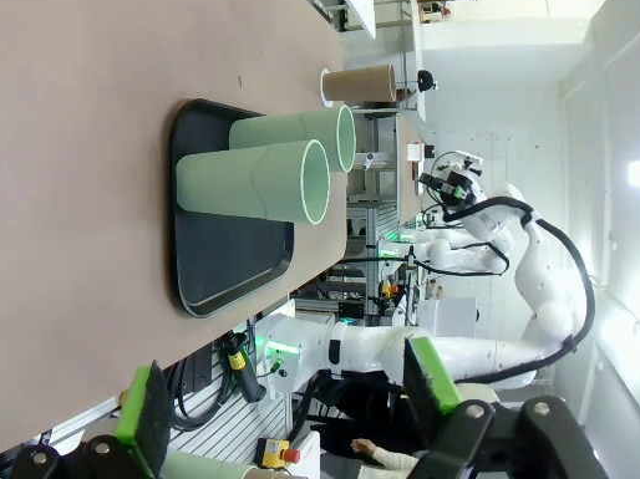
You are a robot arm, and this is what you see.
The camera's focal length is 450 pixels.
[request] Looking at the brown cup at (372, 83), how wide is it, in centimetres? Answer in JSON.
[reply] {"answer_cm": 7.3}
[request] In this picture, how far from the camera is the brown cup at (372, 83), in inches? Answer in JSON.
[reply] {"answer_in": 37.7}
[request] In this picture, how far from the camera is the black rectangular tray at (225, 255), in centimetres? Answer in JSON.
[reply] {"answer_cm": 61.3}
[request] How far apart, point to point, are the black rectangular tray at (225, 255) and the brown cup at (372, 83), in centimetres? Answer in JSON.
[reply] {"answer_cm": 54.4}
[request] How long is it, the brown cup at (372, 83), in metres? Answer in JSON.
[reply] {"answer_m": 0.164}
